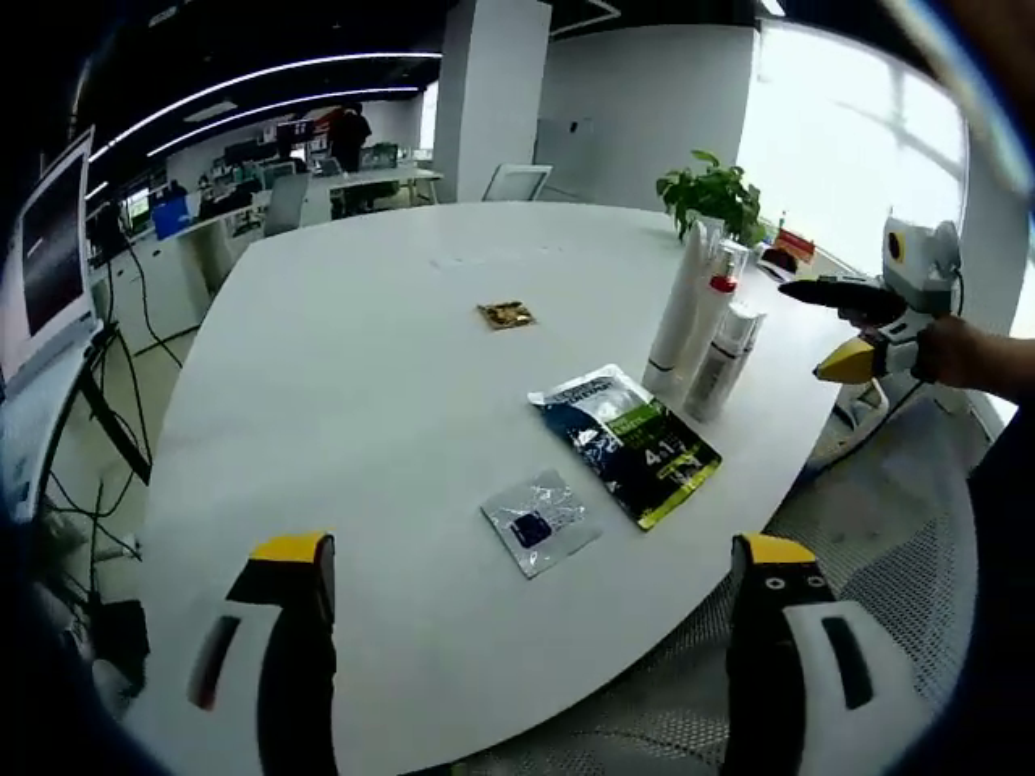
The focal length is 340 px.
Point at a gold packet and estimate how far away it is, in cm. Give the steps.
Pixel: (505, 314)
Edge pixels: (485, 318), (529, 312)
Span in pixels = √((529 - 485)² + (318 - 312)²) = 44 px
Actual span ≈ 6.0 cm
Distance = focal length × actual span / span in pixels = 340 × 6.0 / 44 = 46.4 cm
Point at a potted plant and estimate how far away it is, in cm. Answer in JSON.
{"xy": [712, 194], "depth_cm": 80.6}
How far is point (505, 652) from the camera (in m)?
0.154
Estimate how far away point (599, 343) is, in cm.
41.4
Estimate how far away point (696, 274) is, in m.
0.261
